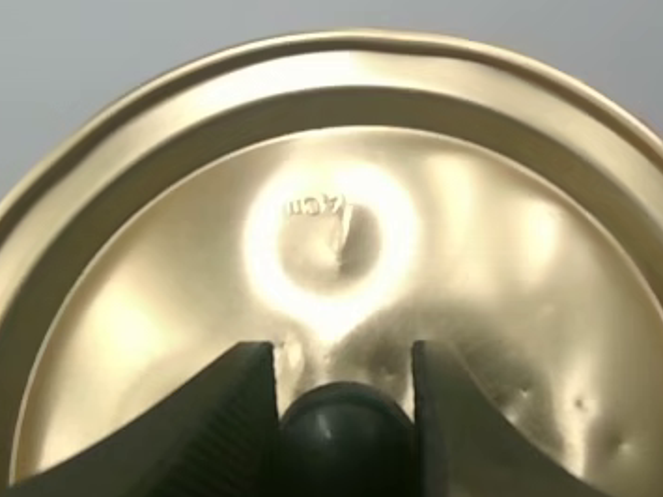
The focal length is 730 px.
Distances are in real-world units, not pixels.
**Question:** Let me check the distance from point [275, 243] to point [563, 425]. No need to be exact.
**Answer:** 6 cm

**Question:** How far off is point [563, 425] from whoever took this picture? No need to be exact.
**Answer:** 14 cm

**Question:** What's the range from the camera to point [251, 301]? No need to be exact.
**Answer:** 14 cm

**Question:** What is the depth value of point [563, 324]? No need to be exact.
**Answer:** 14 cm

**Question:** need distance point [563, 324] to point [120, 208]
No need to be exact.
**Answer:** 9 cm

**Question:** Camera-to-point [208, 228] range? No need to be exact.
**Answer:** 15 cm

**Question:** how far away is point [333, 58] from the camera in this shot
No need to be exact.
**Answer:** 14 cm

